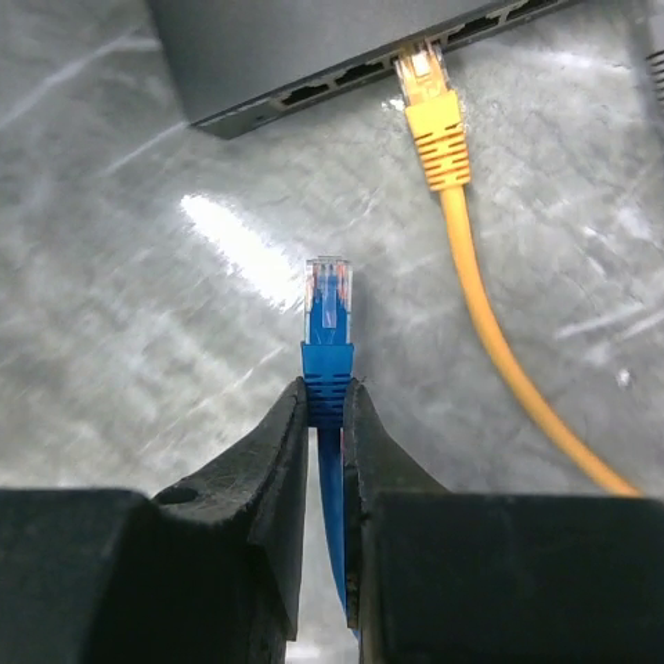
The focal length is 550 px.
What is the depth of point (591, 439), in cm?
15.9
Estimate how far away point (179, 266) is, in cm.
16.7
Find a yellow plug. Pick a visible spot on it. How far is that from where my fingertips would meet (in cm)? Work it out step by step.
Where the fingertips would meet: pixel (327, 396), depth ~ 14.9 cm
Yellow plug: pixel (433, 111), depth ~ 13.2 cm
Forward = object depth - fingertip depth = 13.2 - 14.9 = -1.7 cm
Right of the fingertips ~ 2.6 cm
Down from the fingertips ~ -7.1 cm
Distance = sqrt(forward**2 + right**2 + down**2) = sqrt((-1.7)**2 + 2.6**2 + (-7.1)**2) = 7.7 cm
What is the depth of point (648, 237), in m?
0.14
